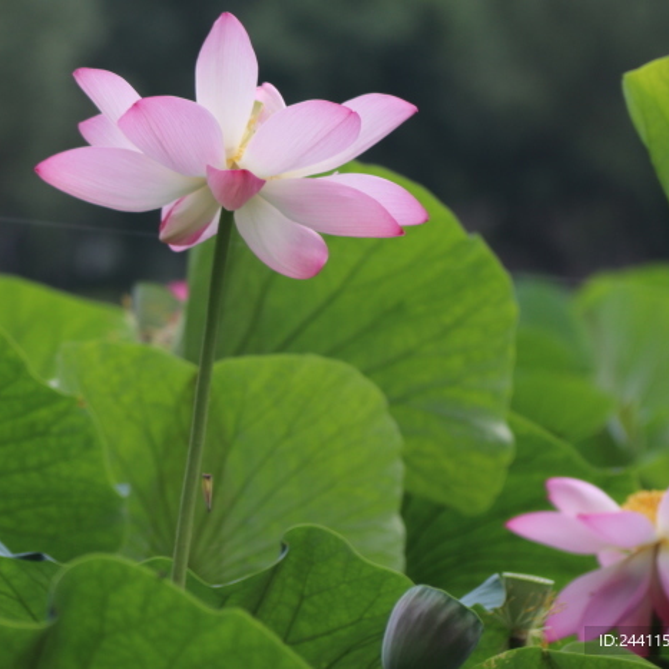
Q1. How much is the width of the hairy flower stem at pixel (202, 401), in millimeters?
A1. About 8 millimeters.

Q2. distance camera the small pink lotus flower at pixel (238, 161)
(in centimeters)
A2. About 117 centimeters.

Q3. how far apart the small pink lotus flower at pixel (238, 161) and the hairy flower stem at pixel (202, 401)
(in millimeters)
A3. About 172 millimeters.

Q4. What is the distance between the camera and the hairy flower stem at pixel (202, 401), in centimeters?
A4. About 106 centimeters.

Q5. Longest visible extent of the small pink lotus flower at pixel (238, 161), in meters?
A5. About 0.20 meters.

